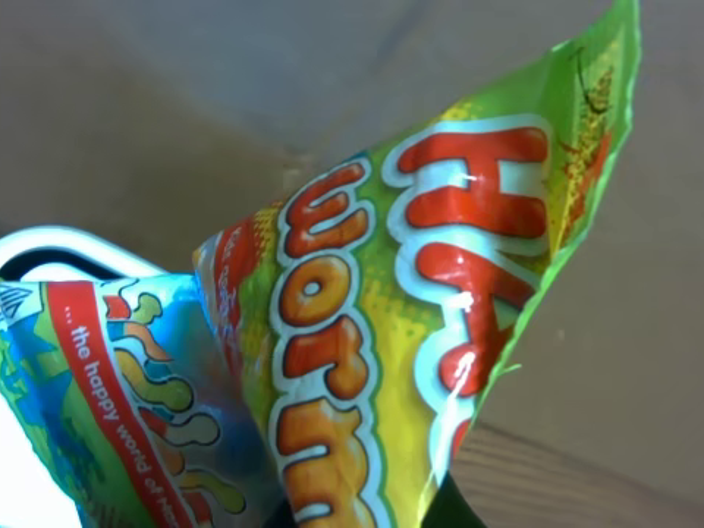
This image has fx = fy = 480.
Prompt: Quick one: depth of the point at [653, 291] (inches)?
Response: 10.0 inches

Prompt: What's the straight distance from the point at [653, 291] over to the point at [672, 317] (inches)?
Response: 1.3 inches

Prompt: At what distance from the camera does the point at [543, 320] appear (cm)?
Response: 28.0 centimeters

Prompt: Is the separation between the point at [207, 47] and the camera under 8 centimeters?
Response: No

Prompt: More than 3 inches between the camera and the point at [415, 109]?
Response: Yes

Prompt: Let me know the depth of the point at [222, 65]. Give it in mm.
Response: 173 millimeters

